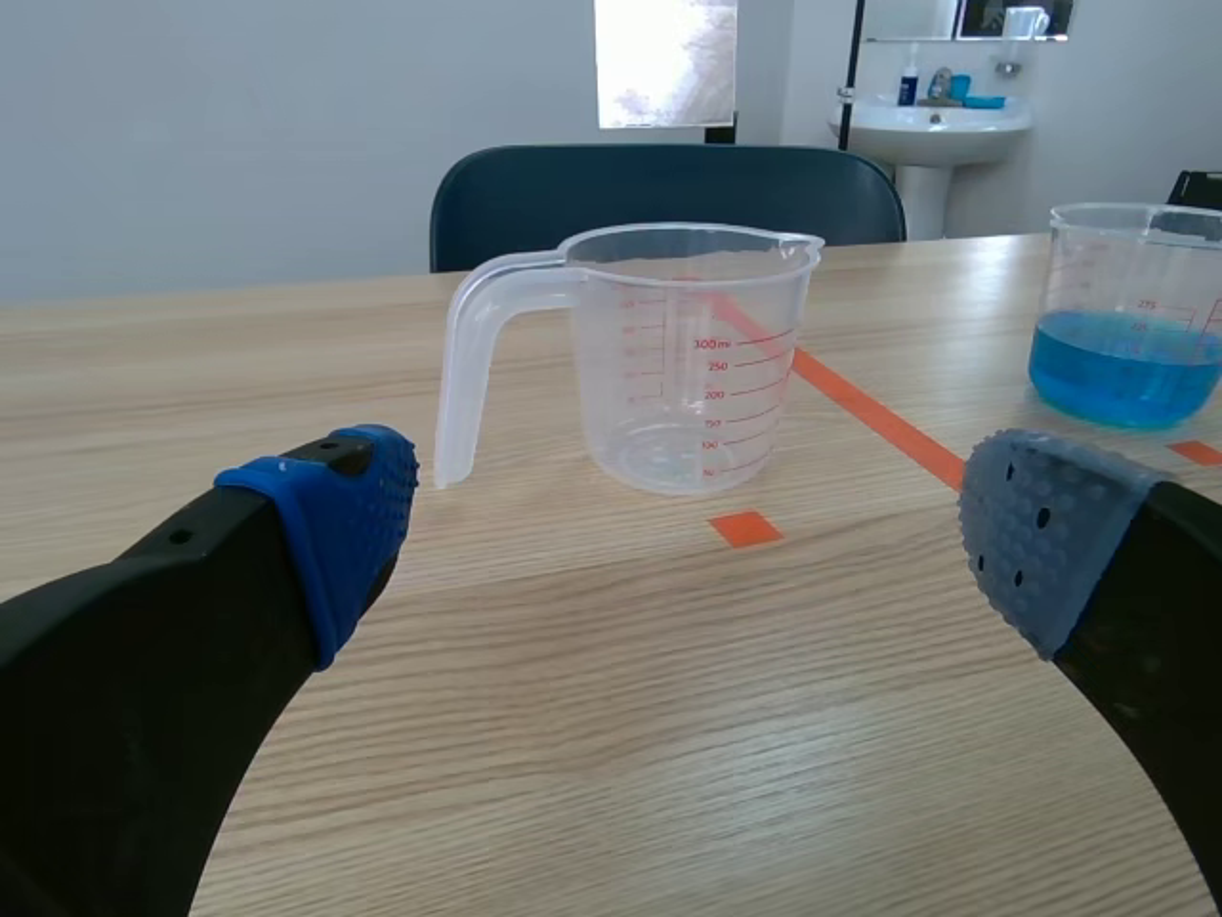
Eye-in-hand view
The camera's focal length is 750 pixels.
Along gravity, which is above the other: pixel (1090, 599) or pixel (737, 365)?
pixel (1090, 599)
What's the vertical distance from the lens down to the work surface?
15.3 cm
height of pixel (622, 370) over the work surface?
5.4 cm
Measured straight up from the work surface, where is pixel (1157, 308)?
5.7 cm
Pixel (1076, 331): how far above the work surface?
4.0 cm
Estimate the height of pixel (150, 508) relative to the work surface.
0.0 cm
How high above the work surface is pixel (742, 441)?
2.3 cm
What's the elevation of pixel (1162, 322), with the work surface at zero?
5.2 cm
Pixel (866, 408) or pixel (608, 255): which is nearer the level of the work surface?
pixel (866, 408)
